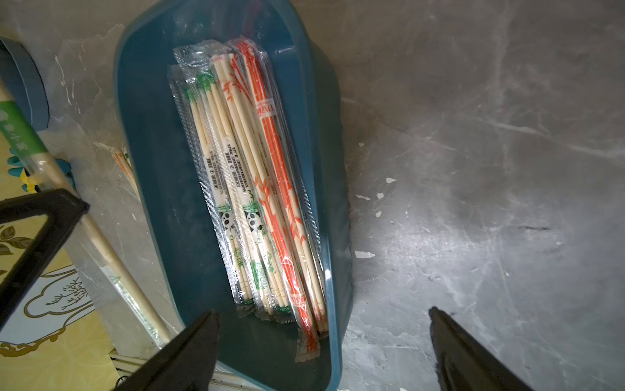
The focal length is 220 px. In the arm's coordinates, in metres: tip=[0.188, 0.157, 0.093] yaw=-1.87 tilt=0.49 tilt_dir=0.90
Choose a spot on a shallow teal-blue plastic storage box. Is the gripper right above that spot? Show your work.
Shallow teal-blue plastic storage box: at (257, 345)
Going straight down, the gripper lands at: (337, 287)
Gap right in the picture ≈ -0.082 m
Gap up in the picture ≈ -0.102 m
Picture right, in the arm's axes = (cos(yaw), sin(yaw)) = (cos(-1.87), sin(-1.87)) = (-0.295, -0.956)
Picture up, in the arm's axes = (-sin(yaw), cos(yaw)) = (0.956, -0.295)
Move = gap right × picture right + gap up × picture up = -0.082 × (-0.295, -0.956) + (-0.102) × (0.956, -0.295) = (-0.073, 0.108) m
Target = tip + move = (0.188, 0.157) + (-0.073, 0.108) = (0.115, 0.265) m
Length of the move = √((-0.073)² + 0.108²) = 0.130 m
Lined up (within 0.02 m)? 0.130 ≥ 0.02, so no
